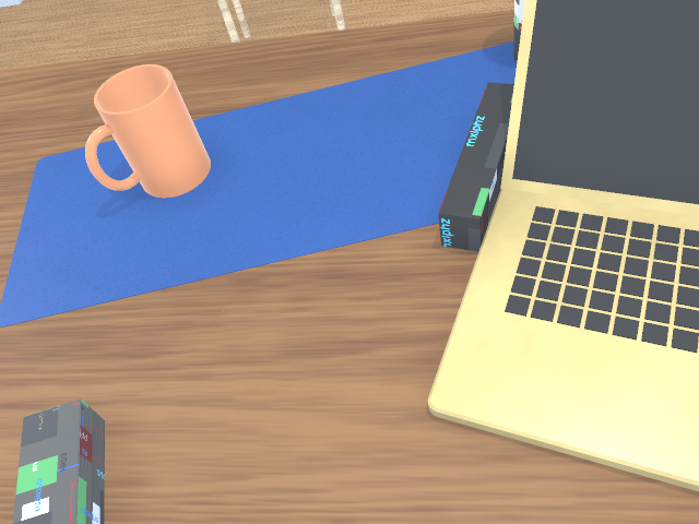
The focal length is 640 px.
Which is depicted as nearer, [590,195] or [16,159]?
[590,195]

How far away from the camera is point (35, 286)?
1.968ft

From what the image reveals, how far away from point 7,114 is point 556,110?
671 mm

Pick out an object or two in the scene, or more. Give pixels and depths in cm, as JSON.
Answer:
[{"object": "mug", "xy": [149, 133], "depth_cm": 58.7}, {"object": "box", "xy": [477, 173], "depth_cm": 53.2}]

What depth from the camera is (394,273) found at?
536mm

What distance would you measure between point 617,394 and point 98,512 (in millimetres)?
361

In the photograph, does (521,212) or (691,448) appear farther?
(521,212)

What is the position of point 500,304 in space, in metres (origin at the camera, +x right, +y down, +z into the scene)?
(0.115, 0.032, 0.483)

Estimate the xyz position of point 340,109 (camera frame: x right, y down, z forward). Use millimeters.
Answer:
(-10, -165, 690)

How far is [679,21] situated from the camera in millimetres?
463

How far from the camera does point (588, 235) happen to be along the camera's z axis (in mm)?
508

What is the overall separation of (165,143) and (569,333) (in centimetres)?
39.7

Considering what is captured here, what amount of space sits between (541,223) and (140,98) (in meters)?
0.406

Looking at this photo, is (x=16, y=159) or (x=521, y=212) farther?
(x=16, y=159)

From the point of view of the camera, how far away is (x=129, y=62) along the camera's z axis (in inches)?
32.85

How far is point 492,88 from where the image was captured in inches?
23.60

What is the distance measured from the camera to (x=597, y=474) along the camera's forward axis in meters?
0.405

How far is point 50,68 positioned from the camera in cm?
86.2
